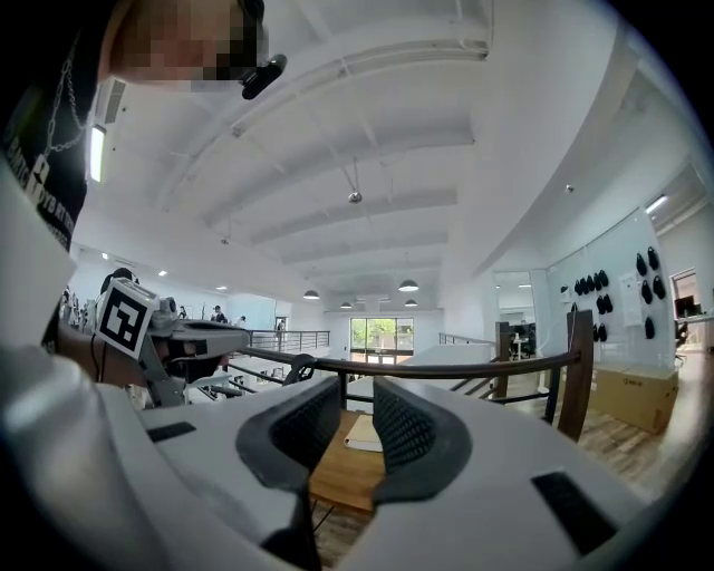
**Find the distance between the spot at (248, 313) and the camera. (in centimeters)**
Its depth is about 522.5 centimeters.

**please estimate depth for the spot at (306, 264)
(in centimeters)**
Depth: 569.9 centimeters.

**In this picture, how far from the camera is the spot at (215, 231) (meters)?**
Looks like 3.383 meters.

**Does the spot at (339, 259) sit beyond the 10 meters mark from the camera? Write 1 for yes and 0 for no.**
0

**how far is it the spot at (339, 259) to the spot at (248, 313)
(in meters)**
About 3.676 meters, straight-line.

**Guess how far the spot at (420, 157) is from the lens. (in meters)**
Depth: 2.063 meters.

